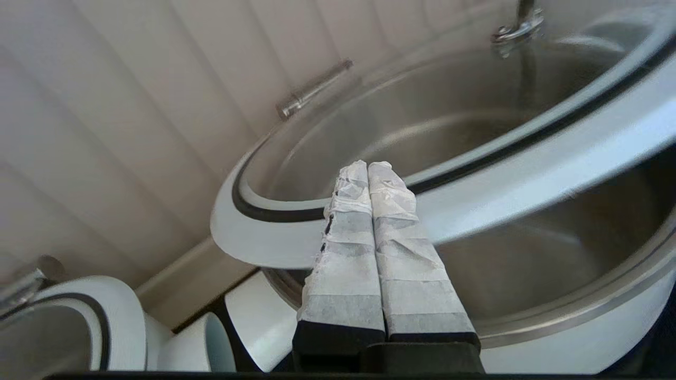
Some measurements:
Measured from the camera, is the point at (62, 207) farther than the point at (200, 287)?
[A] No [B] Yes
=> A
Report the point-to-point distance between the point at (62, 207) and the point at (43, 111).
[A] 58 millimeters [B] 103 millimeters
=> B
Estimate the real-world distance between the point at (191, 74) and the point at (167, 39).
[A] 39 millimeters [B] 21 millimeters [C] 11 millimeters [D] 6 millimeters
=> A
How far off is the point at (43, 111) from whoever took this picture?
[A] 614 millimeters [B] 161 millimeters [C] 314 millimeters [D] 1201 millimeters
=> C
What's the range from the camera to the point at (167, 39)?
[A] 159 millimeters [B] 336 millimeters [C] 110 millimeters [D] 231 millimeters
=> B
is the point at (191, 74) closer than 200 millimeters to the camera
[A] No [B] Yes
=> A
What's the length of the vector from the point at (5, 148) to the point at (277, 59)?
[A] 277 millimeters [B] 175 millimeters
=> A
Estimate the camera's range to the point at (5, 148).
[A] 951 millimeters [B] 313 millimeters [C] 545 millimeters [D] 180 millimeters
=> B
